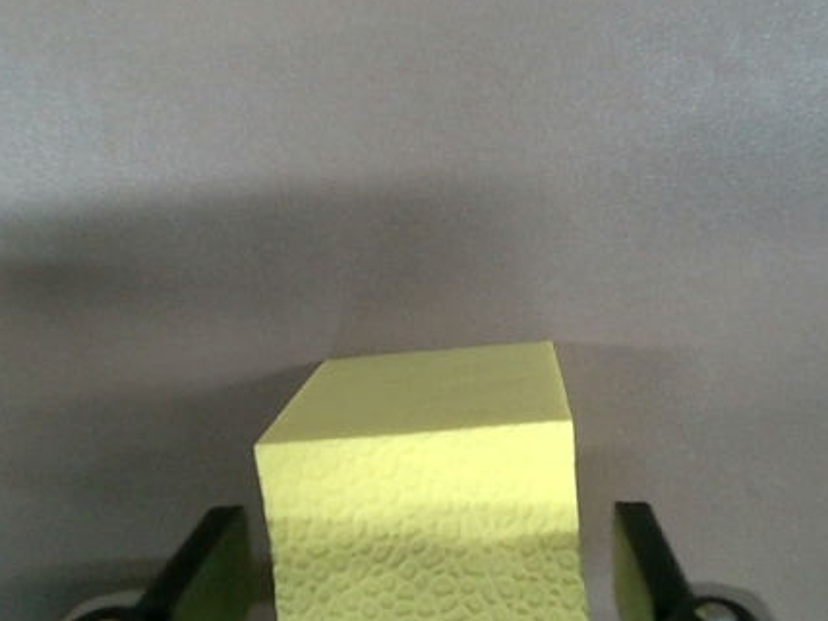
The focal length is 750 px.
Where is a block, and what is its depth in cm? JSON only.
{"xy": [418, 471], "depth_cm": 13.4}
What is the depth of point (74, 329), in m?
0.20
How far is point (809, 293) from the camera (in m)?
0.19
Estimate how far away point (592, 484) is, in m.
0.20
